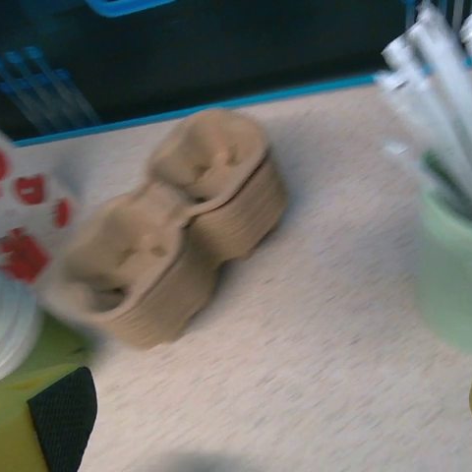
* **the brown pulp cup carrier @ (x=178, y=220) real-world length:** 20.7 centimeters
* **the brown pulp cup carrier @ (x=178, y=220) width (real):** 10.7 centimeters
